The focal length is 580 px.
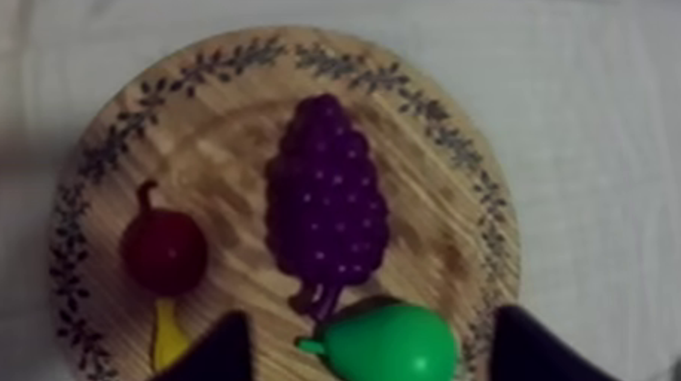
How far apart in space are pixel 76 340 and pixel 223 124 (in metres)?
0.170

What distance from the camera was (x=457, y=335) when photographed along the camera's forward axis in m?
0.398

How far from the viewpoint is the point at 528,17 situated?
44.8 cm

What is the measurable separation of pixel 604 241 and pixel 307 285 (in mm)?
263

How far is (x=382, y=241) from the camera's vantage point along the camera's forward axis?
352 millimetres

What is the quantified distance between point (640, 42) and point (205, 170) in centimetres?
41.1

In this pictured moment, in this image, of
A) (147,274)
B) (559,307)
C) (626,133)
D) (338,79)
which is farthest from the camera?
(626,133)

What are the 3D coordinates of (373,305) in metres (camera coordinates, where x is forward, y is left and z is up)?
(0.390, -0.023, -0.079)

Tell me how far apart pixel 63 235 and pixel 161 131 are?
92 mm

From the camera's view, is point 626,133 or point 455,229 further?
point 626,133

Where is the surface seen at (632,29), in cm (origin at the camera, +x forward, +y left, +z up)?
(48.3, -27.7, 15.7)

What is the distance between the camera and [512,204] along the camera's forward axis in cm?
41.3

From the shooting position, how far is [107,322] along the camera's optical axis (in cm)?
33.6

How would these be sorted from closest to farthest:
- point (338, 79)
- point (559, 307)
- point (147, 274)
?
point (147, 274)
point (338, 79)
point (559, 307)

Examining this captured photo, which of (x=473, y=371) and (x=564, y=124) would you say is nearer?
(x=473, y=371)

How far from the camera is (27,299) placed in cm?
33.1

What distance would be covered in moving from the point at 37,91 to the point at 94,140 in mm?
58

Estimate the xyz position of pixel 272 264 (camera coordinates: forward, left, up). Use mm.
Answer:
(375, 44, -48)

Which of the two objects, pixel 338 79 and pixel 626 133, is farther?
pixel 626 133

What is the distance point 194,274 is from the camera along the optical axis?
0.327 meters

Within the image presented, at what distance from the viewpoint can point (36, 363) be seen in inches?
12.91

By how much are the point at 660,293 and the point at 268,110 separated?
38.2cm

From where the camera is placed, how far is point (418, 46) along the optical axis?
16.44 inches
